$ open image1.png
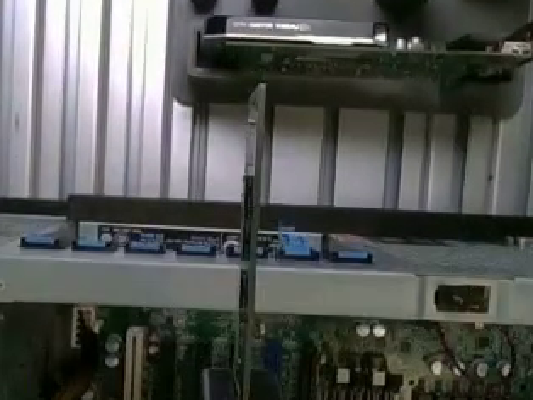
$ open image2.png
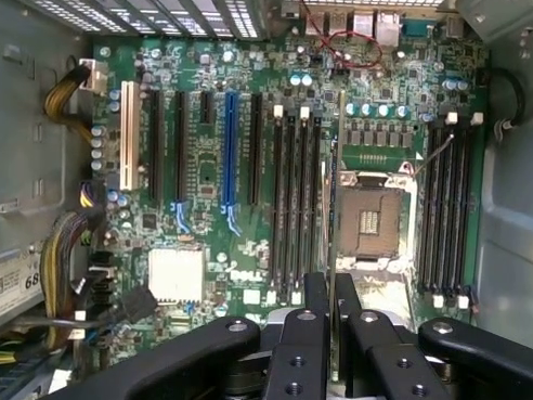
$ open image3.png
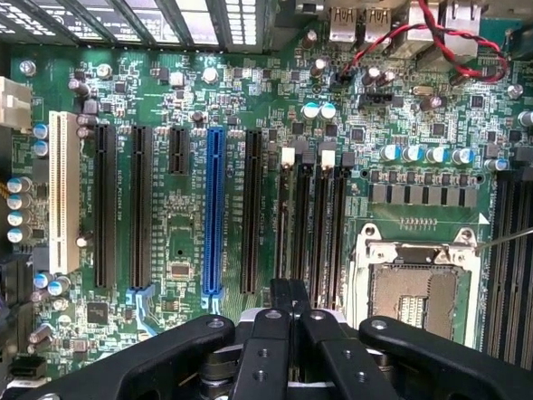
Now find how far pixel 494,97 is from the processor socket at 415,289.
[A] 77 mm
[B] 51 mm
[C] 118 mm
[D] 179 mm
C
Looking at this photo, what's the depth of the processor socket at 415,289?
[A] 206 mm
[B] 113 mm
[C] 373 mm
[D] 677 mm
A
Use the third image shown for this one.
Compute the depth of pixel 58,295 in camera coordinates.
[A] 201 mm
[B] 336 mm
A
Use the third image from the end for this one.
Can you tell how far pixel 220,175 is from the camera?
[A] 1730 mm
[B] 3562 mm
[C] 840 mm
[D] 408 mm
D
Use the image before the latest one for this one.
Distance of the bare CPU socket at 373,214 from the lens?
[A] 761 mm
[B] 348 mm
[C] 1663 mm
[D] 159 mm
B
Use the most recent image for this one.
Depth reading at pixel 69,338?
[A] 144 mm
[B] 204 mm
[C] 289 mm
B
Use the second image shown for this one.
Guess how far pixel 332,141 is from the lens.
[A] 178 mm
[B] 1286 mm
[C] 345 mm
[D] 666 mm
C
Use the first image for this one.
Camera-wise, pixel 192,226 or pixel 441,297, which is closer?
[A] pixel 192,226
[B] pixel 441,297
B
